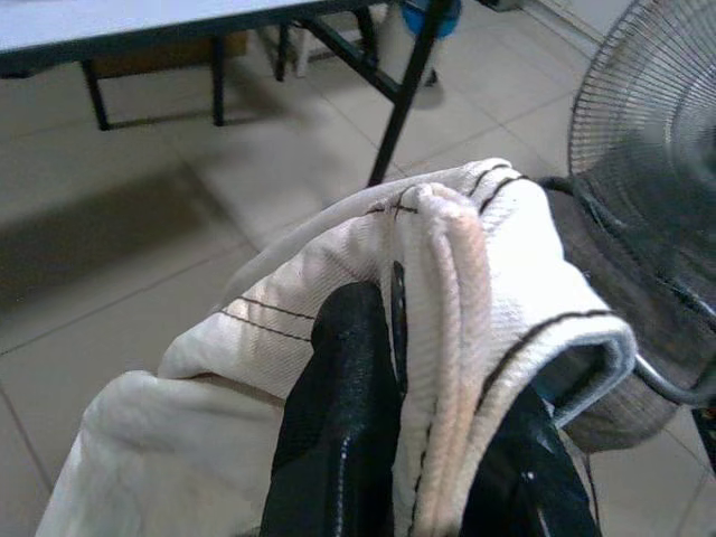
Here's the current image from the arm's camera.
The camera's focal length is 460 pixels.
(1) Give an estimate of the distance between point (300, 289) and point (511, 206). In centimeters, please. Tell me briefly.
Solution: Looks like 5.3 cm.
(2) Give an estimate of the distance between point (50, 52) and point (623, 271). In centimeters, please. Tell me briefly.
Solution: Looks like 79.5 cm.
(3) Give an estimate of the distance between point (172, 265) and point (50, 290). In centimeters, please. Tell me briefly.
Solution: Looks like 23.2 cm.
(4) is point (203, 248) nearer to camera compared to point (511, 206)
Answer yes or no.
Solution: no
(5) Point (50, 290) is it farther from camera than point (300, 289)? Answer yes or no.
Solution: yes
